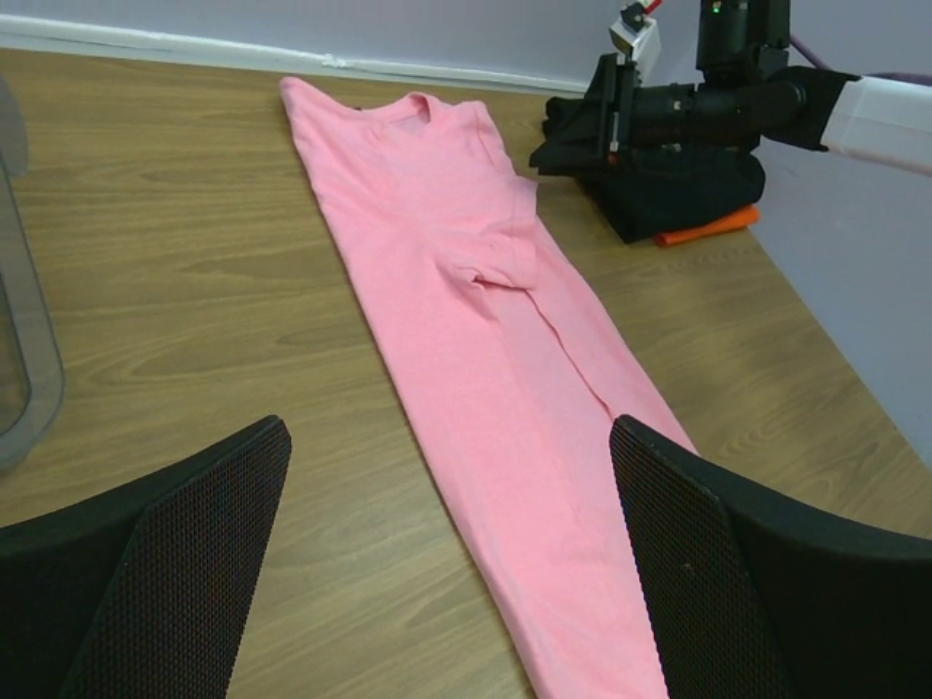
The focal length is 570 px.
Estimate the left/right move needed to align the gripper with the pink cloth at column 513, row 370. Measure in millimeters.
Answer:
44 millimetres right
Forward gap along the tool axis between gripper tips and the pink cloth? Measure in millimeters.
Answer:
220 millimetres
